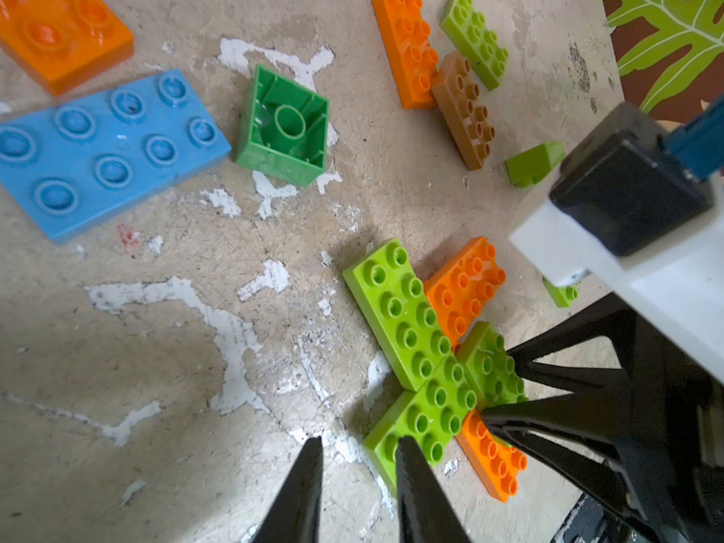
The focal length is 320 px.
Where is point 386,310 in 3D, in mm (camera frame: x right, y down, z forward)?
(11, 16, 146)

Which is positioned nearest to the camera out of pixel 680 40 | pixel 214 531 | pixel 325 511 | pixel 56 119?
pixel 56 119

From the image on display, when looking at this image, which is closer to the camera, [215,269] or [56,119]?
[56,119]

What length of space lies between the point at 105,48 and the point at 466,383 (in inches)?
7.86

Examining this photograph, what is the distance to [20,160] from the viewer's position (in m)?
0.089

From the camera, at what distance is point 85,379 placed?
0.332ft

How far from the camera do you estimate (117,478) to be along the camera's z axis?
103 mm

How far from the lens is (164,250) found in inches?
4.64

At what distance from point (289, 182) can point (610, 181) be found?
4.72 inches

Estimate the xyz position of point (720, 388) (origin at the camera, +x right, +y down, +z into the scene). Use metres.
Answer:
(0.116, 0.035, 0.104)

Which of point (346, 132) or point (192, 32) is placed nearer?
point (192, 32)

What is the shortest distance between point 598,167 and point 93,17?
163 mm

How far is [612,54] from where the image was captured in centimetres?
47.3

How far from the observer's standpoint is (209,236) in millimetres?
127

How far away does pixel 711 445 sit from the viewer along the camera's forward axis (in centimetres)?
9.6

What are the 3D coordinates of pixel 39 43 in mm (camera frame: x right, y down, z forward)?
(-96, -64, 97)

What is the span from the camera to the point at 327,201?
6.31 inches

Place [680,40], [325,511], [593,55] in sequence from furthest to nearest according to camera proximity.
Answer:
[680,40] > [593,55] > [325,511]

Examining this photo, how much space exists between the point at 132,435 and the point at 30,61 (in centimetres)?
11.1

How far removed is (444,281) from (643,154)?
100 millimetres

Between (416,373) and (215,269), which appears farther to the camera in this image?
(416,373)

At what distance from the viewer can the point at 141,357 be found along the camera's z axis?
11.0 cm

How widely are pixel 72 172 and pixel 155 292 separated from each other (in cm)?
4.1
